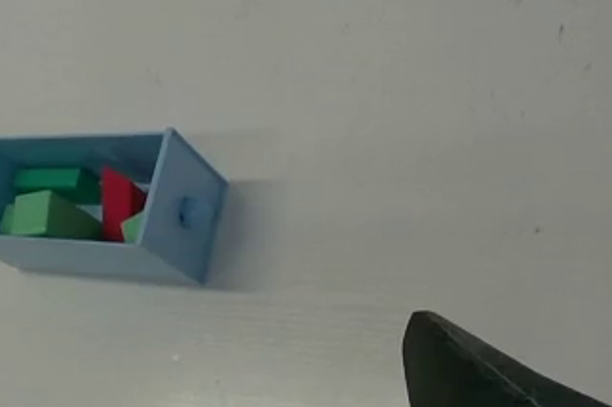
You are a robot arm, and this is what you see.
<question>In the wrist camera image, does the light blue box near (172, 253) need to be moved right or left to be at the green block near (50, 215)?</question>
<answer>Left.</answer>
<question>In what sideways direction, relative to this photo, does the red block near (120, 196) have to be moved to line up with the gripper?</question>
<answer>Right.</answer>
<question>Looking at this image, if the gripper moves 400 millimetres forward, will the fingertips travel beyond the red block near (120, 196)?</question>
<answer>Yes.</answer>
